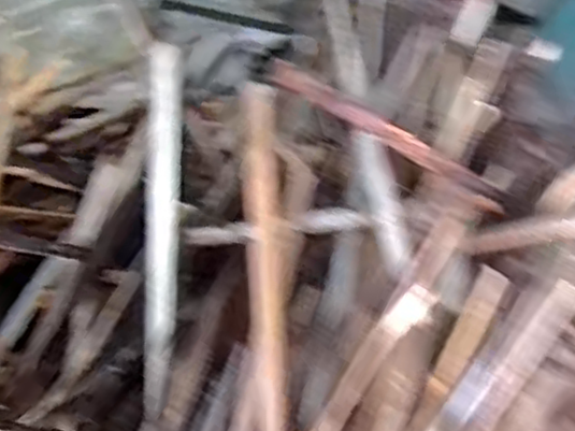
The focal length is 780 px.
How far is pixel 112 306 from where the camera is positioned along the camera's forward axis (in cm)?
72.1

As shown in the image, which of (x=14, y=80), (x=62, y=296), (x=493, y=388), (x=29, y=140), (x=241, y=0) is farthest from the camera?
(x=241, y=0)

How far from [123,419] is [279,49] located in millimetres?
1123

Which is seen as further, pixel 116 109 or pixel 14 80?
pixel 116 109

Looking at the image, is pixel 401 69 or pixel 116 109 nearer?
pixel 401 69

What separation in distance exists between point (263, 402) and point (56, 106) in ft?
1.858

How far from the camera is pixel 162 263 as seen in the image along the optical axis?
688 mm

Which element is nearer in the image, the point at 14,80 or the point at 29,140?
the point at 14,80

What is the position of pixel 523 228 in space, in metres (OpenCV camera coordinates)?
(0.204, 0.011, 0.673)

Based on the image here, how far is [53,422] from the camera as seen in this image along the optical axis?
0.713 meters

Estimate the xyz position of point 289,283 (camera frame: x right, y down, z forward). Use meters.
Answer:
(0.002, 0.059, 0.682)

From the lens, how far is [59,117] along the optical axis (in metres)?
1.015

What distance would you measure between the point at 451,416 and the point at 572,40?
3.978 feet

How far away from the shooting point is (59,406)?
0.719 meters

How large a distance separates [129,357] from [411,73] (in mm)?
410

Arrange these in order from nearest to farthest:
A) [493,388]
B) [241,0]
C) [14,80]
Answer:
[493,388]
[14,80]
[241,0]

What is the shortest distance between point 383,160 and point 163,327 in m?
0.242

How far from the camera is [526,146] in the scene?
0.816m

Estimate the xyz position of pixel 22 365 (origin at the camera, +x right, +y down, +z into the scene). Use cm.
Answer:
(-26.3, 14.9, 77.5)

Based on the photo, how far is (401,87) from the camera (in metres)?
0.820

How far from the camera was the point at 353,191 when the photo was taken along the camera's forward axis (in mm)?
745

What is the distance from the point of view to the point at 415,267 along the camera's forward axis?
606mm

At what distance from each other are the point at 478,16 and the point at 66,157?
1.784ft
